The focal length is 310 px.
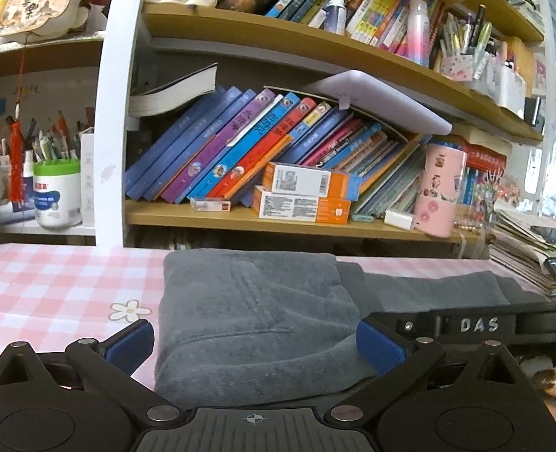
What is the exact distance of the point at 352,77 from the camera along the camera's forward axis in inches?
15.05

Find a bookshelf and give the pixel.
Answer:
[276,225]

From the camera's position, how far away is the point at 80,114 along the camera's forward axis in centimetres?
53.3

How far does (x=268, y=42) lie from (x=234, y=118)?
13.7 cm

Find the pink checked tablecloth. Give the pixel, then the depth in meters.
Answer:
(25,292), 0.231 meters

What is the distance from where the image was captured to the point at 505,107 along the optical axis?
1.627 feet

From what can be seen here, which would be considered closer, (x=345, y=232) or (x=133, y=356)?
(x=133, y=356)

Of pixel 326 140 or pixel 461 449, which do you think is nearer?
pixel 461 449

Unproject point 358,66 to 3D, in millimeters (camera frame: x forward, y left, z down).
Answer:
(487, -145, -281)

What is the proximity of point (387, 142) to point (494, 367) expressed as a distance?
0.53m

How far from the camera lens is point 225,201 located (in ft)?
1.50

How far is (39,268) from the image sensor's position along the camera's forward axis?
0.912ft

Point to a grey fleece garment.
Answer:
[255, 313]

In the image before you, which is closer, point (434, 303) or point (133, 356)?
point (133, 356)

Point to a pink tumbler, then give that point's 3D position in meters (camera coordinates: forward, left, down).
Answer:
[440, 191], at (0.499, -0.287, -0.064)

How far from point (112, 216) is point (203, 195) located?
0.495 feet

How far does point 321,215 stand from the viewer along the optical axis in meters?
0.47

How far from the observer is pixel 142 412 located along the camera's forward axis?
54mm

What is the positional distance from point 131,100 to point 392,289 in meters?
0.40

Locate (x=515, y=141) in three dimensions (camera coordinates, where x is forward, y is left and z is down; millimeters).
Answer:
(657, -656, -242)

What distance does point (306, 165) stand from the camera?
1.646ft
